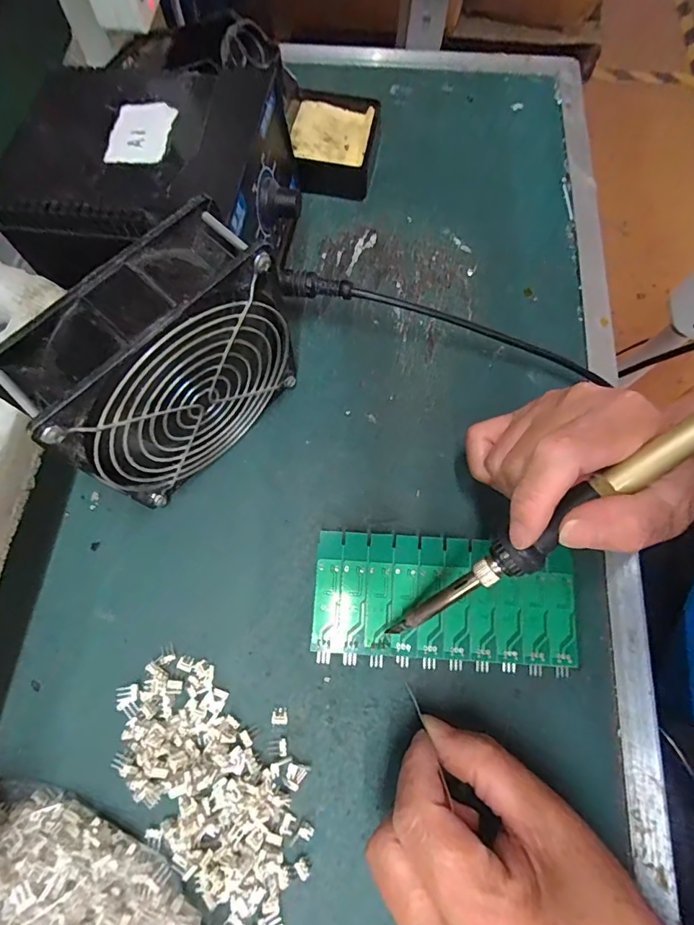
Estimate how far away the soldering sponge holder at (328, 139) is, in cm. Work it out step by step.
Endpoints: (333, 95), (333, 197)
True size ≈ 7.6 cm
Size in the image = 197 - 95 = 102 px
Focal length ≈ 470 px
Distance from the camera = focal length × true size / size in the image = 470 × 7.6 / 102 = 35.0 cm
